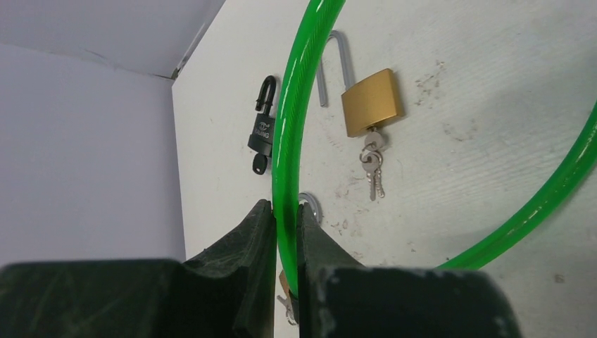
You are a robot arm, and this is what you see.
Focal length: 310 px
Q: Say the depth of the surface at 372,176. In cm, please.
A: 28.5cm.
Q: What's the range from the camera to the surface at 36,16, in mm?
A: 561mm.
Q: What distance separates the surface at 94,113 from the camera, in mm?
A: 668mm.
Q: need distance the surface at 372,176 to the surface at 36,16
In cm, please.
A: 68.6cm.
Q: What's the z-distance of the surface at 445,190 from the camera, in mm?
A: 235mm.
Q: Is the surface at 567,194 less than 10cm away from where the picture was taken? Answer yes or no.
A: No.
